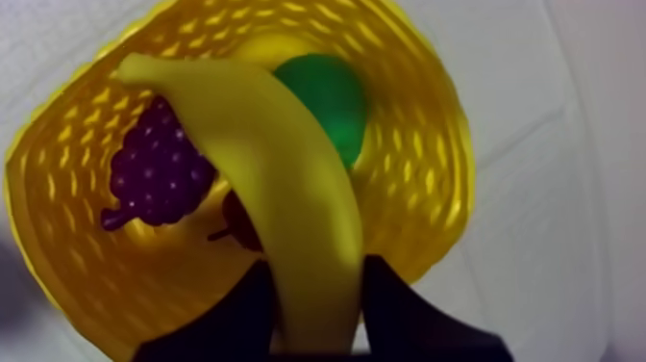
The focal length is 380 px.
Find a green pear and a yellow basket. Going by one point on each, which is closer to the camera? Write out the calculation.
Green pear: pixel (332, 97), depth ≈ 19.1 cm
Yellow basket: pixel (58, 279), depth ≈ 14.6 cm
Compare the depths: 14.6 < 19.1
Closer to the camera: yellow basket
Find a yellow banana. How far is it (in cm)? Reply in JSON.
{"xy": [279, 164], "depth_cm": 10.2}
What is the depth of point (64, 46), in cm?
19.6
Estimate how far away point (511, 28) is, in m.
0.272
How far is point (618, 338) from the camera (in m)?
0.417
